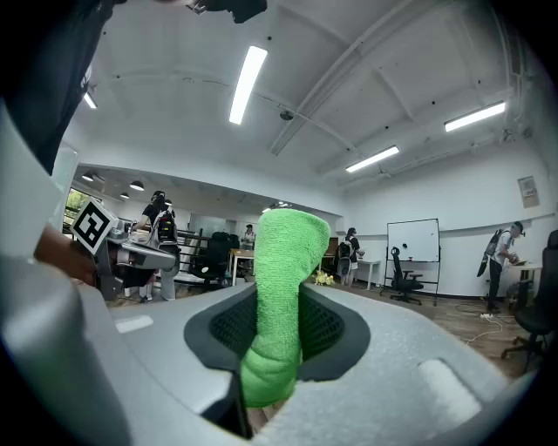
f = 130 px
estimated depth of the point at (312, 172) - 3.67 m
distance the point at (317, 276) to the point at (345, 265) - 2.06 m
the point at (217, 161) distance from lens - 2.51 m
